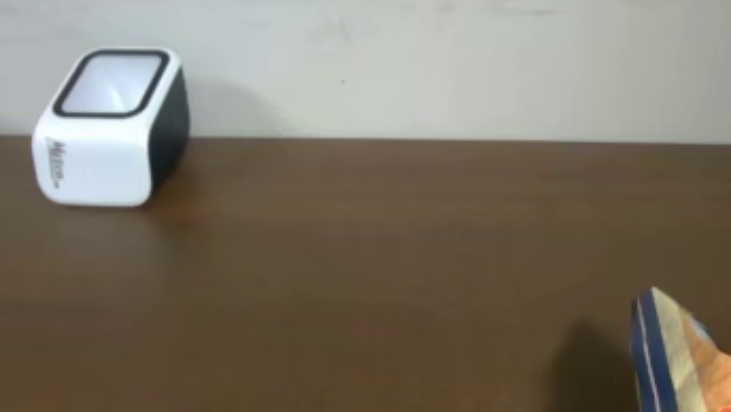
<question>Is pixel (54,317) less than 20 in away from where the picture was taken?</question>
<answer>Yep.</answer>
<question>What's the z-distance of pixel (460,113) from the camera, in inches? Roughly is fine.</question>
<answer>It's about 25 in away.</answer>
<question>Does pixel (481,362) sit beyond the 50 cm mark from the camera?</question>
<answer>Nope.</answer>
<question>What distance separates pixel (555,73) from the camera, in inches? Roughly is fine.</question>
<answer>Maybe 24 in.</answer>
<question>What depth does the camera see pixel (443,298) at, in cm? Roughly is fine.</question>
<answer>Estimated at 42 cm.</answer>
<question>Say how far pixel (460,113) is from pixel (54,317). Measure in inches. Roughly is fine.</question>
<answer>My estimate is 15 in.</answer>
